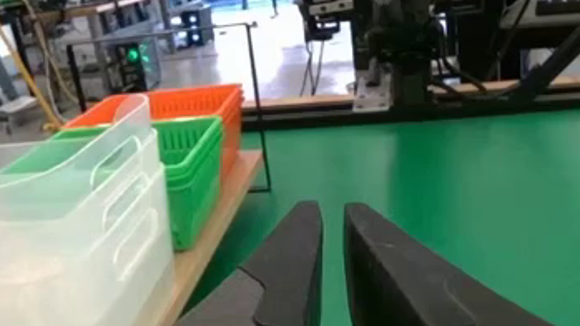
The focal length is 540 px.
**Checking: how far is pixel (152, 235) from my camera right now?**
32.9 cm.

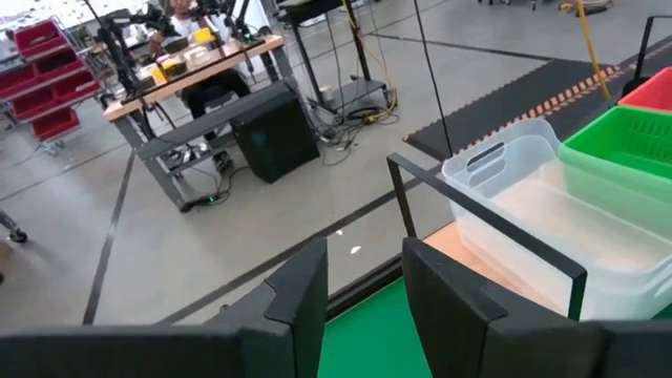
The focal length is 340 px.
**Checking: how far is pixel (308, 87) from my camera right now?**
330.3 cm.

